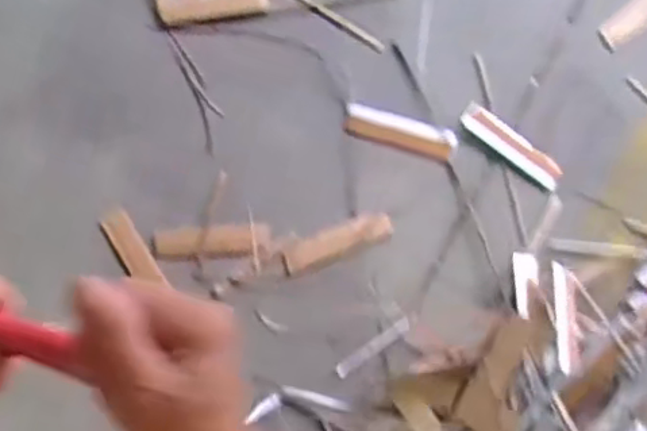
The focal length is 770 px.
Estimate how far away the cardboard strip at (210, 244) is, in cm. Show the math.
Endpoints: (151, 244), (270, 238)
True size ≈ 18.5 cm
Size in the image = √((270 - 151)² + (244 - 238)²) = 119 px
Distance = focal length × true size / size in the image = 770 × 18.5 / 119 = 119.7 cm
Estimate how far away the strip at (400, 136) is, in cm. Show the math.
Endpoints: (345, 115), (456, 149)
True size ≈ 18.7 cm
Size in the image = √((456 - 345)² + (149 - 115)²) = 116 px
Distance = focal length × true size / size in the image = 770 × 18.7 / 116 = 124.1 cm
